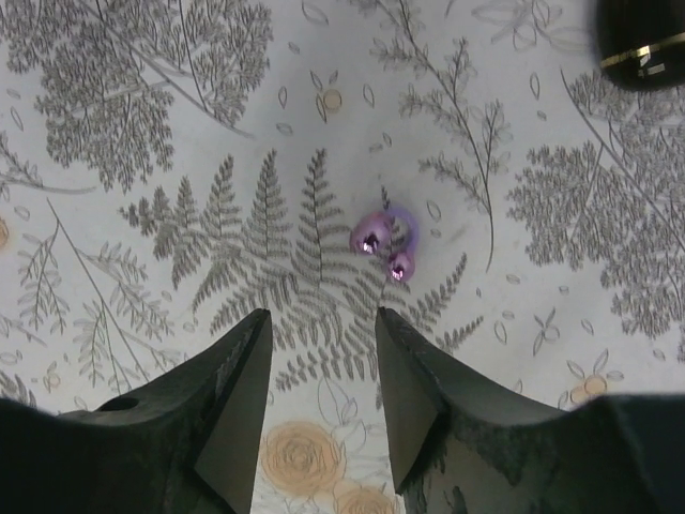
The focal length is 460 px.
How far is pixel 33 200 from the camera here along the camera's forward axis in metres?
0.192

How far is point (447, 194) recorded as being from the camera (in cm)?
18.6

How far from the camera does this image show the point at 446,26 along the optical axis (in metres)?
0.174

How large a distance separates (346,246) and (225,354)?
99 millimetres

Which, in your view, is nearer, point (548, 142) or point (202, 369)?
point (202, 369)

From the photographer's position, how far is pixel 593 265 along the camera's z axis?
0.190 m

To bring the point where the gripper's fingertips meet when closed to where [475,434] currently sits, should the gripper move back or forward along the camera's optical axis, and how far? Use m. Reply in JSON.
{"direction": "back", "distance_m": 0.096}

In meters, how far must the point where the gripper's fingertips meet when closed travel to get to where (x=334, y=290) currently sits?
0.048

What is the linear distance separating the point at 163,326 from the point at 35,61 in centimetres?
12.0

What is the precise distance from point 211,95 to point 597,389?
7.99 inches

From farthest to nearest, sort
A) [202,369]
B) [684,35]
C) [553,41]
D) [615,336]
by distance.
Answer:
1. [615,336]
2. [553,41]
3. [684,35]
4. [202,369]

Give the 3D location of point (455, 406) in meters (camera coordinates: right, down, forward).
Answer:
(0.018, 0.023, 0.072)

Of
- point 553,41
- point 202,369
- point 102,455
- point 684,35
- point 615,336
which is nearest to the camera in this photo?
point 102,455

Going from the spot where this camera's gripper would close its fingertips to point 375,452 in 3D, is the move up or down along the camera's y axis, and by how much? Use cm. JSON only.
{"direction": "down", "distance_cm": 7.0}

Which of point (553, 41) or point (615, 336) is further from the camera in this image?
point (615, 336)

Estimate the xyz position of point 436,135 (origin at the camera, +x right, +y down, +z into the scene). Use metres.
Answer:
(0.036, -0.047, 0.182)

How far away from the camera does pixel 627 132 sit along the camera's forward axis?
0.589ft

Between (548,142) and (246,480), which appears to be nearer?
(246,480)

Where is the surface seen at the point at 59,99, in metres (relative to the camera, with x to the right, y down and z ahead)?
(-0.115, -0.064, 0.183)

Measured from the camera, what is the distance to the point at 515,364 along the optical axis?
20.0 cm

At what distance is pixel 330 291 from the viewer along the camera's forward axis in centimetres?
19.6

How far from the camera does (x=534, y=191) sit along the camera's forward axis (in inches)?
7.28

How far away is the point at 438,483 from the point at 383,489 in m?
0.165

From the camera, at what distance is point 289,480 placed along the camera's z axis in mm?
216

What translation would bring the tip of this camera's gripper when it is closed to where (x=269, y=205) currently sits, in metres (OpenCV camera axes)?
(-0.024, -0.041, 0.041)

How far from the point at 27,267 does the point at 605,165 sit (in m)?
0.245

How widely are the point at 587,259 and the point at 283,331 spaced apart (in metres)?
0.129
